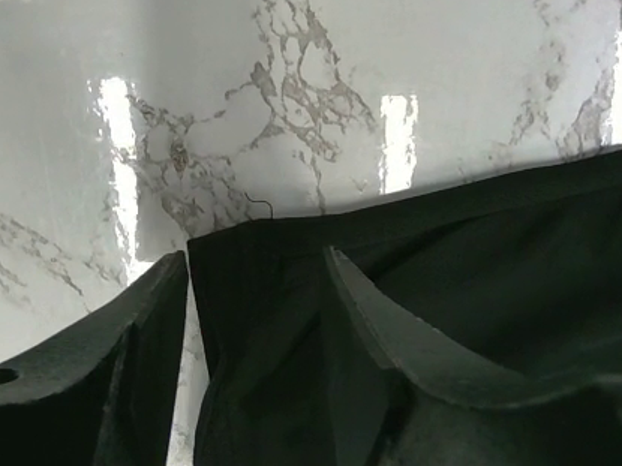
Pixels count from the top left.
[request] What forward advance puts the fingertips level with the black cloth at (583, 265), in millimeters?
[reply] Approx. 11mm
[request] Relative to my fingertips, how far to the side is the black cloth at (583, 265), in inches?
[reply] 3.8in to the right
